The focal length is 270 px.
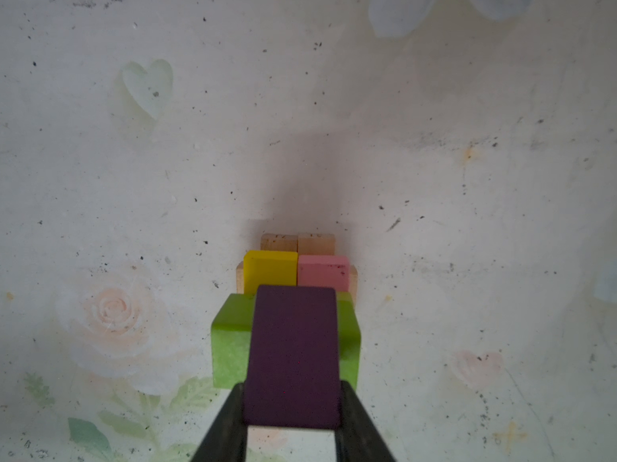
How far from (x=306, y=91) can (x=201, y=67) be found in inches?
2.64

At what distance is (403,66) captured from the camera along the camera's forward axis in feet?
0.553

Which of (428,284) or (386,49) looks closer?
(386,49)

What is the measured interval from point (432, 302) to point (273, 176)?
0.458 ft

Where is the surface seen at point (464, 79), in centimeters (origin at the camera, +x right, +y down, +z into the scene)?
(9.1, -8.4, 17.0)

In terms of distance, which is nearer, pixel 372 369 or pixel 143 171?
pixel 143 171

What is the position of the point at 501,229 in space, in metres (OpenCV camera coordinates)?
(0.126, 0.000, 0.186)

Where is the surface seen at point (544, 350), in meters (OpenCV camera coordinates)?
(0.170, 0.082, 0.203)

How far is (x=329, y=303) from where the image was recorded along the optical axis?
0.093 meters

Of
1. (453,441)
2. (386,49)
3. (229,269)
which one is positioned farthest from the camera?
(453,441)

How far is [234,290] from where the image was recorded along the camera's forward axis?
0.195 metres

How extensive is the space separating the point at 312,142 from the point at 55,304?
233mm

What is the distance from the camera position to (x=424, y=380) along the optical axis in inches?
8.19

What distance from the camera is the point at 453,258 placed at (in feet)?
0.623

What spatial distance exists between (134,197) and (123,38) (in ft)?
0.303

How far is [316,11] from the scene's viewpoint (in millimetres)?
163

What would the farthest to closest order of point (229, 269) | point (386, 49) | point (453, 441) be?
point (453, 441) → point (229, 269) → point (386, 49)

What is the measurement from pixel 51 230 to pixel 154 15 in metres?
0.158

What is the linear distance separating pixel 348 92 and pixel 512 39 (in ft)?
0.309

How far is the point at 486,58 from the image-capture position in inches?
6.62

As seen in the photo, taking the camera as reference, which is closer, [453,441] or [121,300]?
[121,300]

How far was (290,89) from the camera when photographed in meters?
0.171

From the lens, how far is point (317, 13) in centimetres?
16.3
